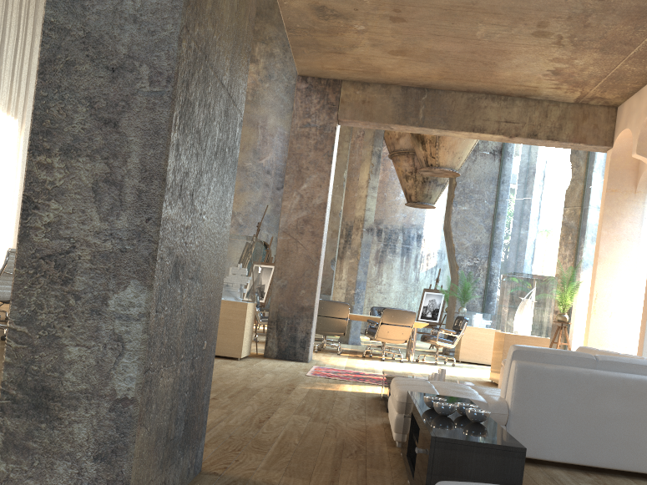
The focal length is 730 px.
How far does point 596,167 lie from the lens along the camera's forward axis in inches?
941

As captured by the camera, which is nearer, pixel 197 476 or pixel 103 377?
pixel 103 377

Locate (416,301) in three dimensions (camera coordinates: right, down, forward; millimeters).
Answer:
(2969, 1912, 23486)

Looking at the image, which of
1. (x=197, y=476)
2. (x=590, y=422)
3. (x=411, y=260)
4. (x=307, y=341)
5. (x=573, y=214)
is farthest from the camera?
(x=411, y=260)

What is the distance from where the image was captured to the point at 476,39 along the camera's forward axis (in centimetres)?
817

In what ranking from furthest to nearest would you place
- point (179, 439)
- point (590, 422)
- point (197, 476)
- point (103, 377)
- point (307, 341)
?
point (307, 341) > point (590, 422) > point (197, 476) > point (179, 439) > point (103, 377)

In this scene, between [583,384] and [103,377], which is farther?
[583,384]

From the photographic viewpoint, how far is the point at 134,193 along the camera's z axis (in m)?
2.27

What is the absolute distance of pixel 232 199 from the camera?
3364 millimetres

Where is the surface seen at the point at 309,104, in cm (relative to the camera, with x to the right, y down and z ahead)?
(-19, -185, 1014)

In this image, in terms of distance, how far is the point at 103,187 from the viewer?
2.28m

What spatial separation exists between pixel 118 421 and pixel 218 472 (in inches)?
47.7

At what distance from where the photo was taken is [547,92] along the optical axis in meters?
9.63

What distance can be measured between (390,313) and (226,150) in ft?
29.5

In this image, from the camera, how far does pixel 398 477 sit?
3627 millimetres

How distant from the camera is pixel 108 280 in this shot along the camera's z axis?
225 cm

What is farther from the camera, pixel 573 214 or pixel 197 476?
pixel 573 214

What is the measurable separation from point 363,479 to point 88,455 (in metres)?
1.66

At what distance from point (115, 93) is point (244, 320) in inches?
270

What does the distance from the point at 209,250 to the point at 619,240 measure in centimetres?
810

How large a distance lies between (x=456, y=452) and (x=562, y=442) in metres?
1.88

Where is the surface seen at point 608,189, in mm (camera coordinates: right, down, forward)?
(3768, -684, 9869)

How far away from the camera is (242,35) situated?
3.22 m
